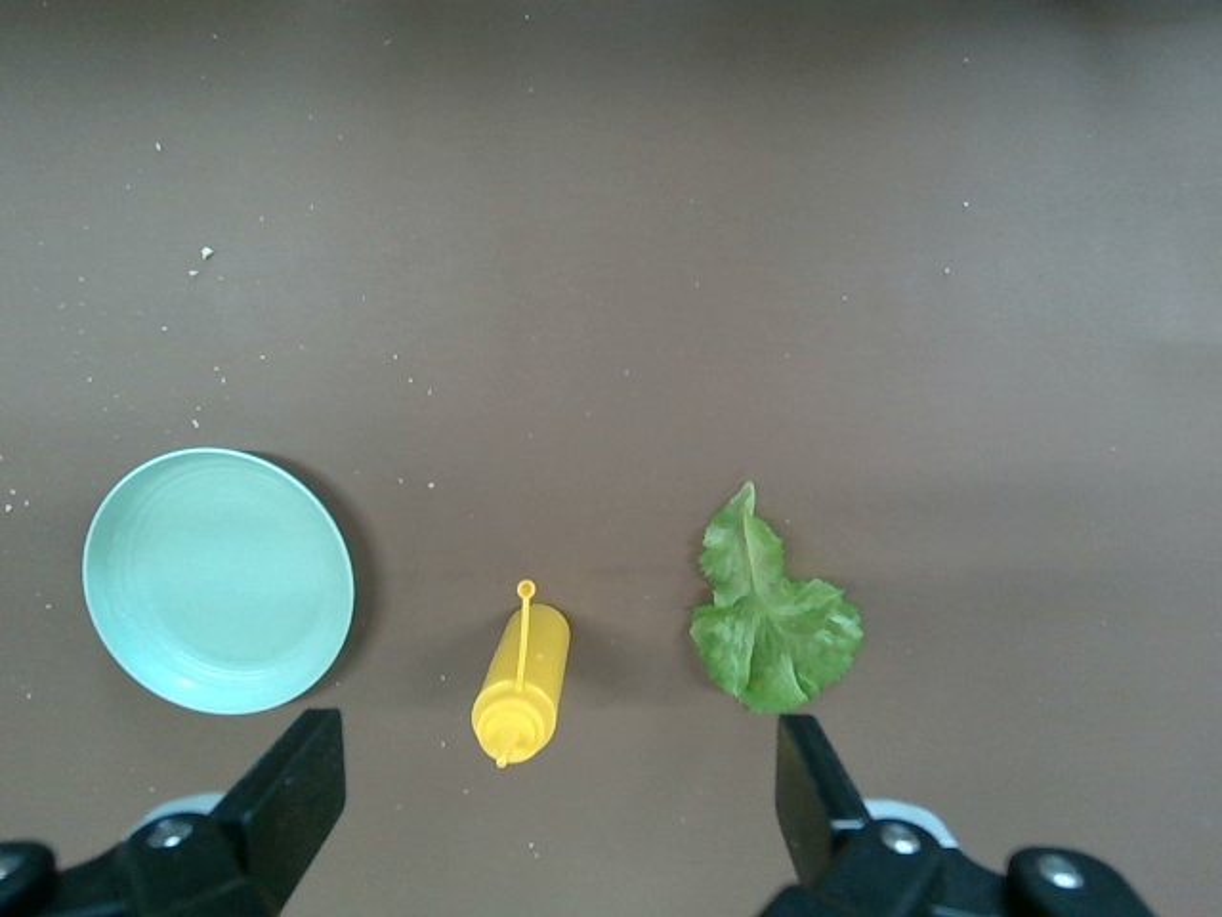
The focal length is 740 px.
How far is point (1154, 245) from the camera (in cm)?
50.7
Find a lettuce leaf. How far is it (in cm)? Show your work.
Position in the image: (770, 621)
Edges: (703, 547), (822, 689)
Size in the image = √((822 − 703)² + (689 − 547)²) = 185 px
True size ≈ 14.1 cm
Depth = focal length × true size / size in the image = 740 × 14.1 / 185 = 56.4 cm
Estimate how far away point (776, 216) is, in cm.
51.0
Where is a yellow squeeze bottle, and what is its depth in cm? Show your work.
Position in the image: (522, 679)
Edges: (490, 664), (563, 692)
Size in the image = √((563 − 490)² + (692 − 664)²) = 78 px
True size ≈ 4.7 cm
Depth = focal length × true size / size in the image = 740 × 4.7 / 78 = 44.6 cm
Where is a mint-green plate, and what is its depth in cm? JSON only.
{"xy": [220, 579], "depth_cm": 54.8}
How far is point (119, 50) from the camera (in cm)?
50.4
